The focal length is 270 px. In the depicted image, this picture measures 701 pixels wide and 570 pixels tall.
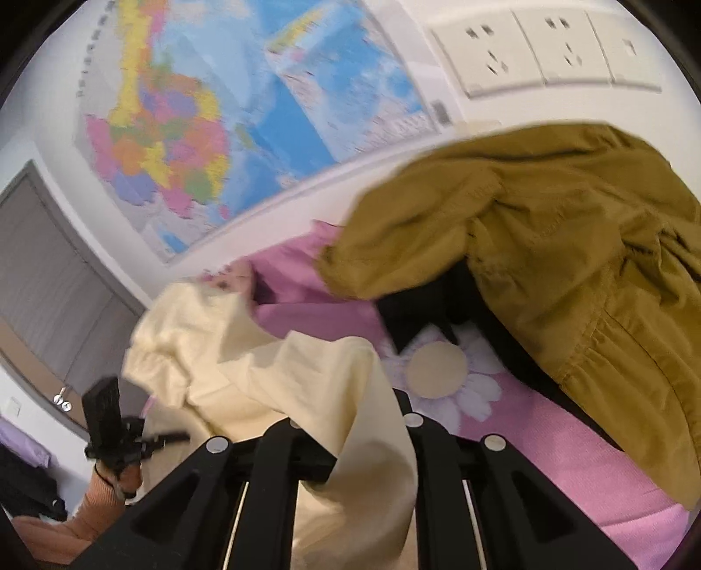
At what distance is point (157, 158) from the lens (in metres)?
0.391

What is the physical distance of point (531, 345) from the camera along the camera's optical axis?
0.517 ft

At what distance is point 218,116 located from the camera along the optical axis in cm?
29.7

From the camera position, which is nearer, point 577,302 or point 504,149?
point 577,302

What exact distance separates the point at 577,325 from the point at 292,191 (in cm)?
38.4

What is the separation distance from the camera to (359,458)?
66 mm

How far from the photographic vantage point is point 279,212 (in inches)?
16.25

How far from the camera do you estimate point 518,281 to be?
0.585 ft

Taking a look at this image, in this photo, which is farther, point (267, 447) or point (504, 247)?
point (504, 247)

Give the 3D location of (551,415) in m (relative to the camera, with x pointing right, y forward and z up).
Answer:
(0.167, 0.163, -0.095)

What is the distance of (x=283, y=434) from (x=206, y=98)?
44.0 centimetres

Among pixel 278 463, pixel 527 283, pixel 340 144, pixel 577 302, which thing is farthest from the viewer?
pixel 340 144

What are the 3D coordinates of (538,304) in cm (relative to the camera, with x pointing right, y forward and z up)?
(13.1, 15.4, -0.2)

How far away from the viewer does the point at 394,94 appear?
23.4cm

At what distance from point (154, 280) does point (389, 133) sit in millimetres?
1020

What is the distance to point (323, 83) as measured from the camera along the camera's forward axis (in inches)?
9.55

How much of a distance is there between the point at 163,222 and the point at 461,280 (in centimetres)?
69.3

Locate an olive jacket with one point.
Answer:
[569, 263]
